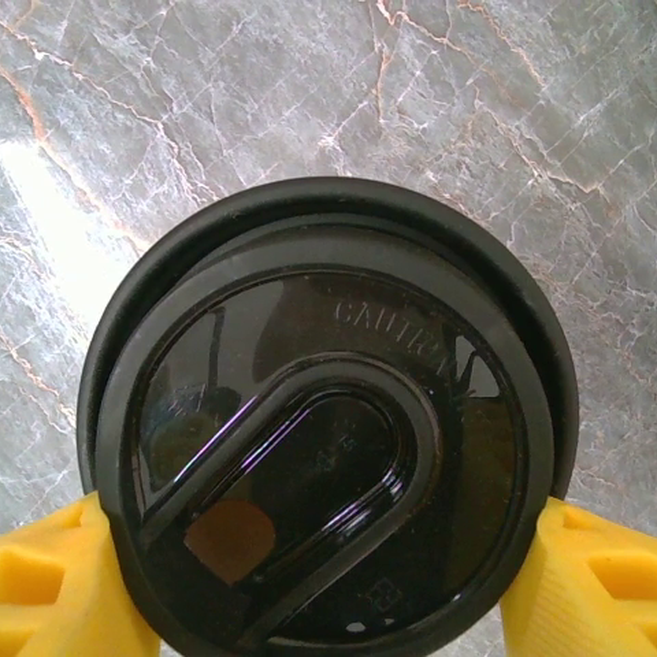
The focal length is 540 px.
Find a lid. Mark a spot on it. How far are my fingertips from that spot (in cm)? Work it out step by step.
Where the fingertips would meet: pixel (336, 525), depth ≈ 9.3 cm
Lid: pixel (323, 466), depth ≈ 7.9 cm
Forward = object depth - fingertip depth = 7.9 - 9.3 = -1.4 cm
Right of the fingertips ≈ -0.2 cm
Down from the fingertips ≈ -1.4 cm
Total distance = √(forward² + right² + down²) = √((-1.4)² + (-0.2)² + (-1.4)²) = 2.0 cm
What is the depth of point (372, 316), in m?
0.08
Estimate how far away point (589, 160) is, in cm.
19.5
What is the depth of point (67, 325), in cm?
20.3
